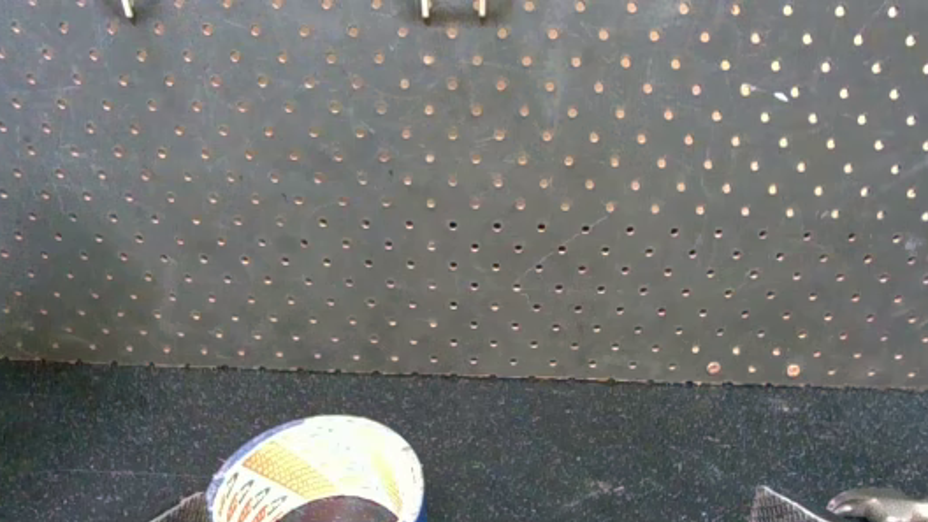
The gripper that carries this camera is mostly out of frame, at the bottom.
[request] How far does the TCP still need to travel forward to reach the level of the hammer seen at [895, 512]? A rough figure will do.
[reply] 13 centimeters
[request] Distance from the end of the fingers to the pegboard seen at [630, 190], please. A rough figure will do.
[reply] 26 centimeters
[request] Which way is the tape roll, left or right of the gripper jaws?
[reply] left
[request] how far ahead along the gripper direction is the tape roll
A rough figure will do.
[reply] 14 centimeters
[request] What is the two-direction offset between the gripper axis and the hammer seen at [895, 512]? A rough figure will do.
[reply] right by 19 centimeters and down by 13 centimeters
